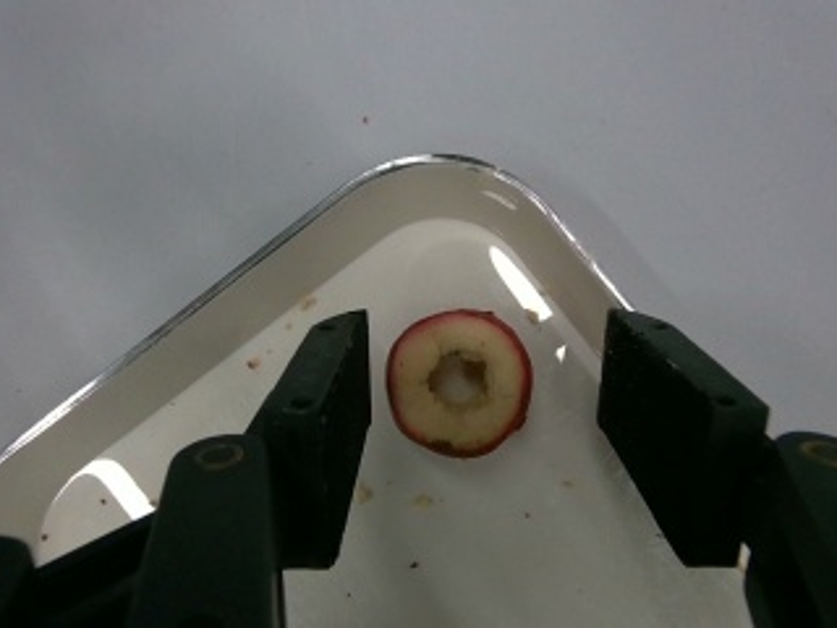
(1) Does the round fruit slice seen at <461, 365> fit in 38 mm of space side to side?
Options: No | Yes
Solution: Yes
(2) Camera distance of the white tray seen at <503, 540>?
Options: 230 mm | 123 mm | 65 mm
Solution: 123 mm
